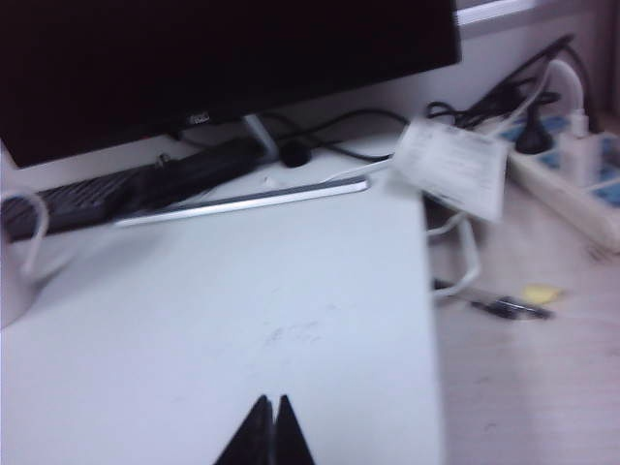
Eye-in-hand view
1. Work out how far the paper slip at (450, 168) is from the cup at (12, 281). Answer in centimeters.
about 41.9 centimeters
2. Work out how far the power strip at (572, 189) is from pixel (180, 354). Answer in centimeters.
about 35.4 centimeters
3. Work out how far pixel (314, 144) is from pixel (17, 39). Answer in centimeters.
about 34.7 centimeters
